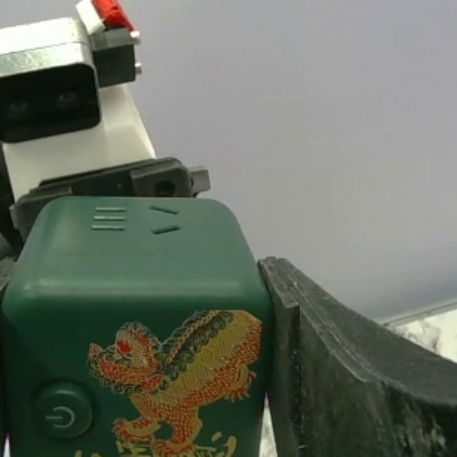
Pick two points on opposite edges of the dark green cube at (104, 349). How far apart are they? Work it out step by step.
True size ~ 5.3 cm
Edges: (3, 349), (269, 349)
Size in the image = 269 - 3 = 266 px
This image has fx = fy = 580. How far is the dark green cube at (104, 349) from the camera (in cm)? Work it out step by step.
Distance = focal length * true size / size in the image = 580 * 5.3 / 266 = 11.6 cm
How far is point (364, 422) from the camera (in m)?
0.073
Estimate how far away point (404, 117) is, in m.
0.701
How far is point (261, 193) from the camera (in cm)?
72.1
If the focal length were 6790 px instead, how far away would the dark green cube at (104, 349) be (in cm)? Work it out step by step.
Distance = focal length * true size / size in the image = 6790 * 5.3 / 266 = 135.3 cm
